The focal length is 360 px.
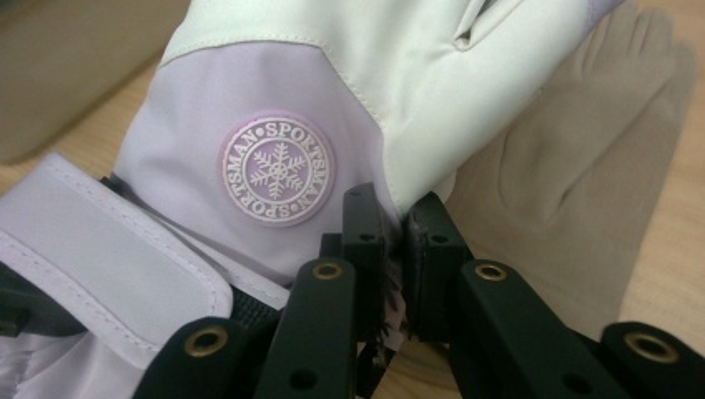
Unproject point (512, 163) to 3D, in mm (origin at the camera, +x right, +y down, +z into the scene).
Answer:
(82, -18, 183)

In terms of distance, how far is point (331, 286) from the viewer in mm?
65

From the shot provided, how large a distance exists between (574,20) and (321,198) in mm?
69

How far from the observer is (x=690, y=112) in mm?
182

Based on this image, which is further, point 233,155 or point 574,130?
point 574,130

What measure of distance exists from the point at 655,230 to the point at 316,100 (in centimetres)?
15.9

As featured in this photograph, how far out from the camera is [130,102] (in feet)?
0.848

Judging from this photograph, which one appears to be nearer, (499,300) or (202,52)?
(499,300)

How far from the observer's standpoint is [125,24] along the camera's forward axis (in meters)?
0.250

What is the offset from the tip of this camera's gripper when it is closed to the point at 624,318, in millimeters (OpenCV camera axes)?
(97, 40, 26)

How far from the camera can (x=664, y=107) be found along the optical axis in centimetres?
18.6

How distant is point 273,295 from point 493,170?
5.54 inches

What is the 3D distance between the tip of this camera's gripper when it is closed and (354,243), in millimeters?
38

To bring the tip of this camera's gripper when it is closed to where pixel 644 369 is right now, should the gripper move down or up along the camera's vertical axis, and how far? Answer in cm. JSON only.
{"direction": "down", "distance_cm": 1.7}

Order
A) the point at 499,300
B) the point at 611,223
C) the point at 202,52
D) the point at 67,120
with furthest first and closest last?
the point at 67,120
the point at 611,223
the point at 202,52
the point at 499,300

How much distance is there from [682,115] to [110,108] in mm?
349

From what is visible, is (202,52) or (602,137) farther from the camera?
(602,137)

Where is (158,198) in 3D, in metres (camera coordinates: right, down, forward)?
(-0.048, 0.000, 0.090)

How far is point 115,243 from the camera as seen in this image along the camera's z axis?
0.265 feet

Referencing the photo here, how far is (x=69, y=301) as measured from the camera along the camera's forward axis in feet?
0.244

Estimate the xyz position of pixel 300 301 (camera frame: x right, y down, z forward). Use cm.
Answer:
(-0.9, 1.7, 6.0)

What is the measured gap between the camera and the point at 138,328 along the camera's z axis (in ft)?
0.239

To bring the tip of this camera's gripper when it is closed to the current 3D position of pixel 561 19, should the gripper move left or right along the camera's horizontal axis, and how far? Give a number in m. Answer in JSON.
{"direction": "right", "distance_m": 0.036}

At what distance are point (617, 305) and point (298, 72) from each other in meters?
0.149

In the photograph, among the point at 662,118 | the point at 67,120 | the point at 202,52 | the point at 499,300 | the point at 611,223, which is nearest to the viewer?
the point at 499,300

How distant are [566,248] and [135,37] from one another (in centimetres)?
30.5

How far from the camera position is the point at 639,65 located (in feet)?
0.665
